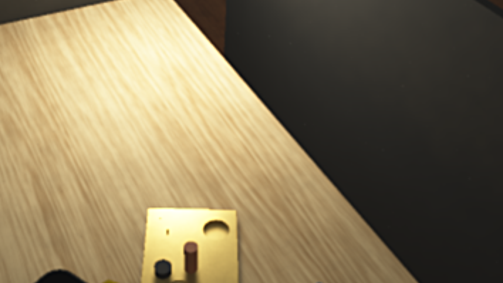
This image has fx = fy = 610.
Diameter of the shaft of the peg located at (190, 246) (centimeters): 2 centimeters
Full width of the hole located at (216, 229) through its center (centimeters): 5 centimeters
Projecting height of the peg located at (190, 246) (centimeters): 5 centimeters
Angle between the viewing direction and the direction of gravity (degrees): 49°
